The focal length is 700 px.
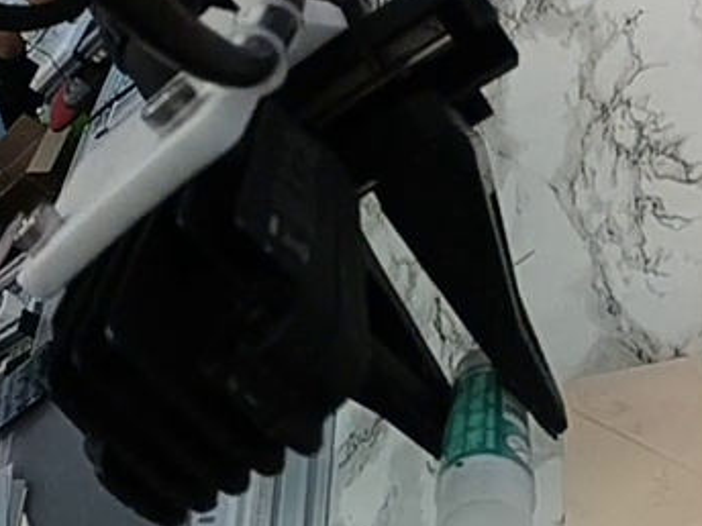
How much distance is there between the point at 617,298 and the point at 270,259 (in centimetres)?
29.8

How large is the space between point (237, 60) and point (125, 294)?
0.027 metres

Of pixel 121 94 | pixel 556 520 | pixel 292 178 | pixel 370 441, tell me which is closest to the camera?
pixel 292 178

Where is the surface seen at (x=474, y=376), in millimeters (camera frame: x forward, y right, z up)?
(162, 29, -27)

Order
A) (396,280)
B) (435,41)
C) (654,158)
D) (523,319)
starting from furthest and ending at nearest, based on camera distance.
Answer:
(396,280)
(654,158)
(523,319)
(435,41)

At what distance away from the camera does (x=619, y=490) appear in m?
0.282

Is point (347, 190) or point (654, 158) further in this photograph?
point (654, 158)

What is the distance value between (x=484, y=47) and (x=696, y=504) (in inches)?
8.63

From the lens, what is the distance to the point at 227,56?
68 millimetres

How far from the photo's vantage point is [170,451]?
6.5 cm

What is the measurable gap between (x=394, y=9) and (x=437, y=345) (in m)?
0.284

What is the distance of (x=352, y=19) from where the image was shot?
0.457ft

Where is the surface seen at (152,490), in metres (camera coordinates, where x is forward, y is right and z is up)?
(0.069, -0.021, -0.023)

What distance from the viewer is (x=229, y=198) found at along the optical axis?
70 millimetres

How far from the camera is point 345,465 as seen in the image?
39.3 cm

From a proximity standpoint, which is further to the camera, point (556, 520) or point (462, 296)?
point (556, 520)

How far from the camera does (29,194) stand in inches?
107.06

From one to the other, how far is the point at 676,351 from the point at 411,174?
21.9cm

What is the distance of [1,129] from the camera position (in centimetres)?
324.1

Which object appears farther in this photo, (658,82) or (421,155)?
(658,82)

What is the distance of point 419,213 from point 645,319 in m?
0.221

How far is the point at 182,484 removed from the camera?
6.8 cm

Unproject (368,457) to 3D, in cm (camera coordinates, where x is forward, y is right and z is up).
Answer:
(38.4, 0.9, -10.9)
